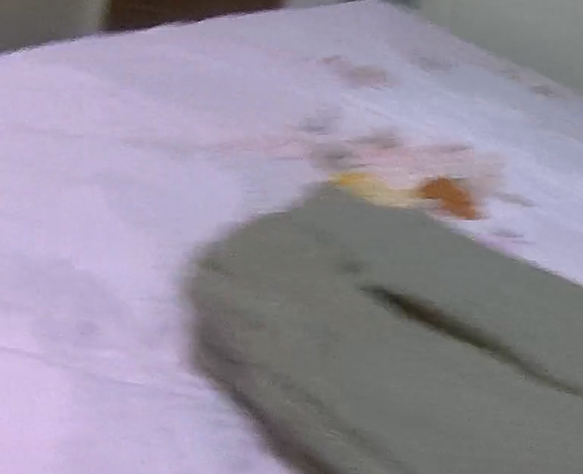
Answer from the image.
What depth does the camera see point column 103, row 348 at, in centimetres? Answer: about 21.8 centimetres
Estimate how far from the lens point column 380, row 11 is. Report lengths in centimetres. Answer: about 120.8 centimetres
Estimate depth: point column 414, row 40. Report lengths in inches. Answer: about 40.7 inches
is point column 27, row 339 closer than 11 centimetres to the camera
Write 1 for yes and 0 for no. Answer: 0
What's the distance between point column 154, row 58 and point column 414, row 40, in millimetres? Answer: about 629 millimetres
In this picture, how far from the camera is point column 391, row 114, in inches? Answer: about 23.1 inches
